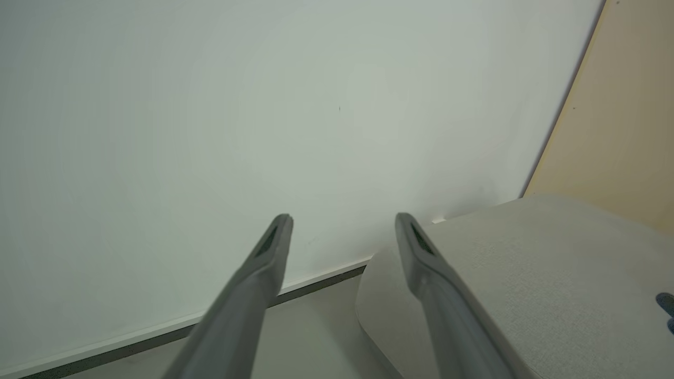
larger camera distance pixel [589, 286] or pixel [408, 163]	Pixel [408, 163].
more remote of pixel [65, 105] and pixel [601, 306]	Pixel [601, 306].
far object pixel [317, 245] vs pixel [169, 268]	Pixel [317, 245].
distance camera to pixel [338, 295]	87.7 cm.
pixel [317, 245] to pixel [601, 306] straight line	64.3 cm.
